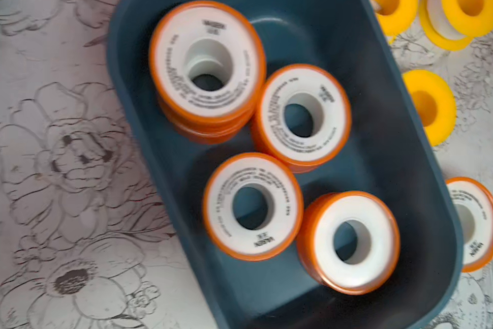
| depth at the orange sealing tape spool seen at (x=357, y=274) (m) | 0.247 |
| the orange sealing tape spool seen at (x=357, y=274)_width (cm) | 7.5 |
